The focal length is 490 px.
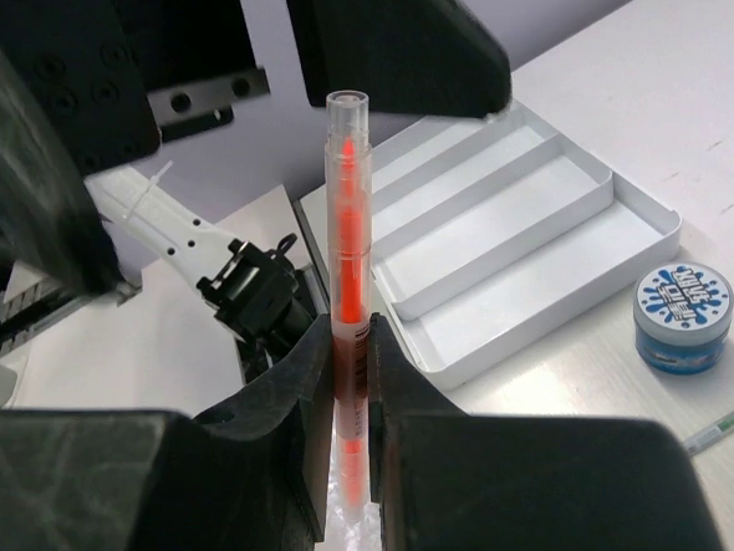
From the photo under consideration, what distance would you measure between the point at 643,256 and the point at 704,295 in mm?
81

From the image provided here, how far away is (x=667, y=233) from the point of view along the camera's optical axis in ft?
1.355

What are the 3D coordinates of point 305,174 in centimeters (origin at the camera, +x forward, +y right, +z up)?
(76.7, -9.7, 15.9)

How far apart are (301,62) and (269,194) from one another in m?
0.640

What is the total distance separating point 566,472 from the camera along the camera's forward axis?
0.031 metres

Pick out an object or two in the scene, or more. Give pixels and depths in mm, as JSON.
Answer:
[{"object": "blue-patterned pot", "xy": [683, 319], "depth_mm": 342}, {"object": "upright orange pen", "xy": [347, 205], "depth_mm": 100}, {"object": "white divided tray", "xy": [642, 210], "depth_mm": 466}, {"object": "counter", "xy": [708, 80], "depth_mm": 542}]

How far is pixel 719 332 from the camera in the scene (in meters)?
0.340

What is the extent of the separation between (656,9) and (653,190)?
1.102 feet

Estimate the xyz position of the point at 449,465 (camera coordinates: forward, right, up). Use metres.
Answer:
(0.032, 0.005, -0.012)

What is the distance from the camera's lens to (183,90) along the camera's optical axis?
0.144 m

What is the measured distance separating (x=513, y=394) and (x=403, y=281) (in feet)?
0.589

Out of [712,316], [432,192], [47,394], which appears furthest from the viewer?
[47,394]

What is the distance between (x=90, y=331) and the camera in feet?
2.486

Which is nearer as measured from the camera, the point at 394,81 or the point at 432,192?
the point at 394,81

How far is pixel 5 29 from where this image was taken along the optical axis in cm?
10.6

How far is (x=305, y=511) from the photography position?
63 mm

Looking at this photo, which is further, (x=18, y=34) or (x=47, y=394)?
(x=47, y=394)

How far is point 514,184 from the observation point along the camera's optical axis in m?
0.568
